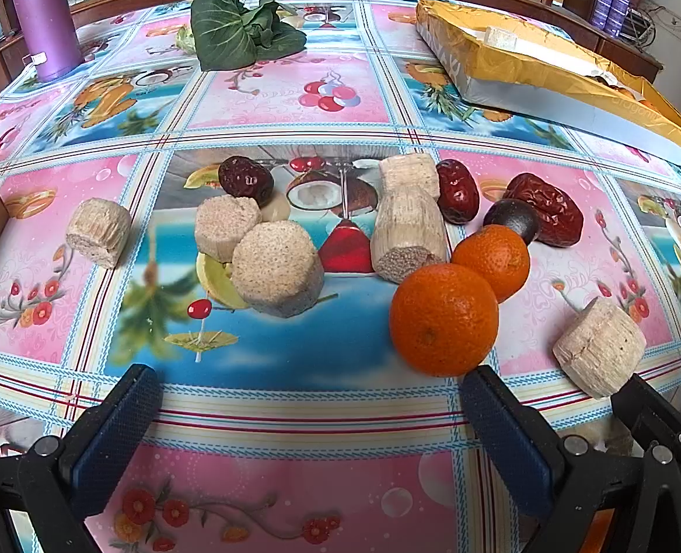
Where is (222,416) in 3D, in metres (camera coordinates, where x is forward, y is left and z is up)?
(0.106, 0.038, -0.046)

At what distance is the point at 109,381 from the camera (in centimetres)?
10.7

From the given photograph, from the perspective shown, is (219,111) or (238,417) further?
(219,111)

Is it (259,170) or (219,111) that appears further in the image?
(219,111)

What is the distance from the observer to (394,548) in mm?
85

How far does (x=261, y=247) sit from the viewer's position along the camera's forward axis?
118 mm

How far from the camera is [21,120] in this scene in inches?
8.50

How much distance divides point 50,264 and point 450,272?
0.17m

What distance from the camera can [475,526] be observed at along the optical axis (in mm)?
89

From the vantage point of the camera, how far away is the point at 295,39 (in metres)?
0.27

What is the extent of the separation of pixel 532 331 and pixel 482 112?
0.17 meters

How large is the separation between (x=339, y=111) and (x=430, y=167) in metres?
0.09

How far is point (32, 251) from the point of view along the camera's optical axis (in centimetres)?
13.5

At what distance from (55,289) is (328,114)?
0.18 metres

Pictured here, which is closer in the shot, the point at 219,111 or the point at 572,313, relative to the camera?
the point at 572,313

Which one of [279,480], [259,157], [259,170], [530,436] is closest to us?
[530,436]

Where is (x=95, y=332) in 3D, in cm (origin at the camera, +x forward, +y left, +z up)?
(11.7, 9.6, -2.3)

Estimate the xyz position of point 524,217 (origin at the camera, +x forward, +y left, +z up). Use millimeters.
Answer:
(138, -79, 24)

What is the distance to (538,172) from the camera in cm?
18.9

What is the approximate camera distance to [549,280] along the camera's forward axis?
0.15 m

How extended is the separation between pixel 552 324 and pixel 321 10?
0.40 metres

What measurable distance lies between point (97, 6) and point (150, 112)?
3.890 feet

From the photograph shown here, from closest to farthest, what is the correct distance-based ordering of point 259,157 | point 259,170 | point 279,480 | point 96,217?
point 279,480 < point 96,217 < point 259,170 < point 259,157
